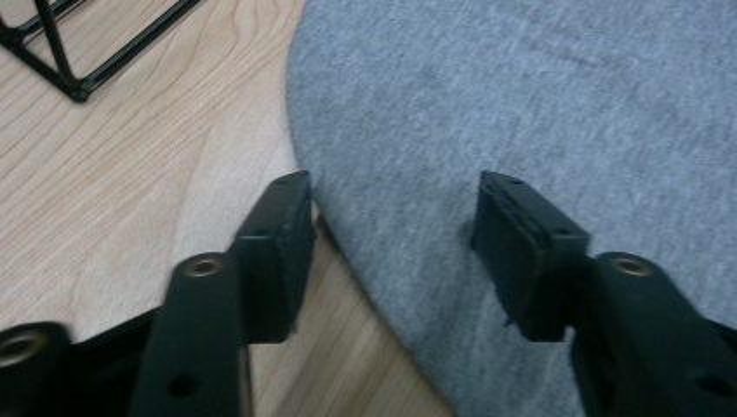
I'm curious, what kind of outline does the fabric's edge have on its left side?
The fabric's left edge is curved and rounded.
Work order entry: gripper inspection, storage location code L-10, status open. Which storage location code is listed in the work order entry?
The storage location code listed is L-10.
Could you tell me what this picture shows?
A black two-fingered gripper is open over the rounded edge of a grey piece of fabric on a light wood-grain surface, with part of a black wire object in the top left corner.
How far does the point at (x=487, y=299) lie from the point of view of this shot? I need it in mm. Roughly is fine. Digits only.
92
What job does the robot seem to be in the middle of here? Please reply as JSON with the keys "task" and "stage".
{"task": "handling a piece of grey fabric on a table", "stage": "gripper open near the edge of the fabric"}
